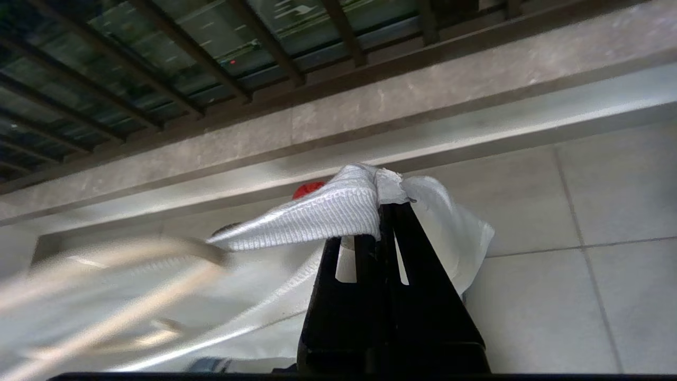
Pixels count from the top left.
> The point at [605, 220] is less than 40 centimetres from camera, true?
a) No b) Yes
a
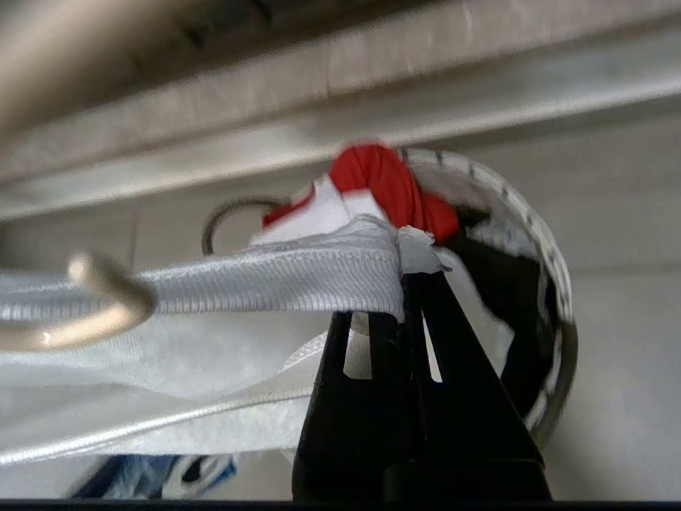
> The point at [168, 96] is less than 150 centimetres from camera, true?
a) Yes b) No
a
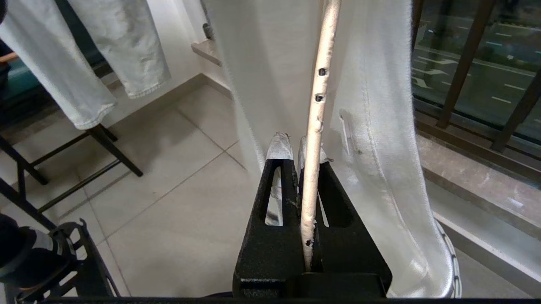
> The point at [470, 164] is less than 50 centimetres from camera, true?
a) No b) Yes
a
